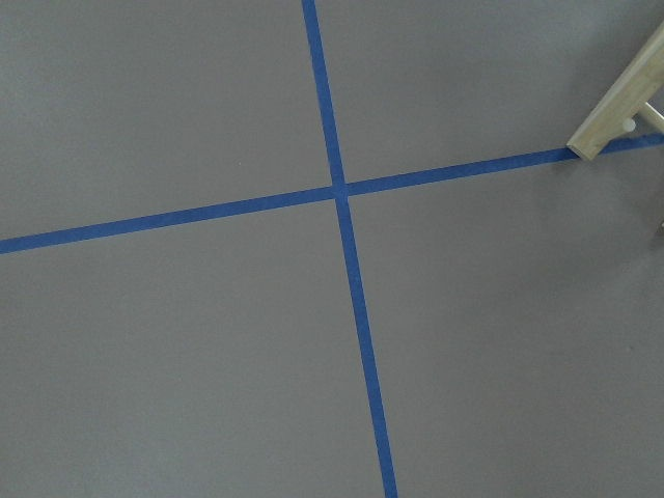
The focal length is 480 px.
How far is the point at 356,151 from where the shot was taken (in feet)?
1.244

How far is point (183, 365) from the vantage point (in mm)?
375

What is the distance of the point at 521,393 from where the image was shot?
0.387 metres

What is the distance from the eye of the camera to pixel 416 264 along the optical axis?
0.382 meters

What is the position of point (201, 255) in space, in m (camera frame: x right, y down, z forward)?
(-0.101, 0.004, 0.375)

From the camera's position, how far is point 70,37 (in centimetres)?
36.9

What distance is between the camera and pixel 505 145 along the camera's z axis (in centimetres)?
38.4

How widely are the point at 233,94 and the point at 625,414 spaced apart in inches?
15.97

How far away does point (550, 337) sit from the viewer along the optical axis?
0.387 metres

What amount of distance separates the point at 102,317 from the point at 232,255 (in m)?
0.111

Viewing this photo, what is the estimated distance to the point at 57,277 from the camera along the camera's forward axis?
370mm

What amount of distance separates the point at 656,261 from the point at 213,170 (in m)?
0.363

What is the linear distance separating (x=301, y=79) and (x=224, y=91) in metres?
0.061

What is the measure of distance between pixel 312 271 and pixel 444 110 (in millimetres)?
165

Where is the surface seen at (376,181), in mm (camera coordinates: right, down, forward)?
(35, -55, 380)

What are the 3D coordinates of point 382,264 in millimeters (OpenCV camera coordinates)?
(40, 10, 381)

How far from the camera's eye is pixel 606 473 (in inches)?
15.39
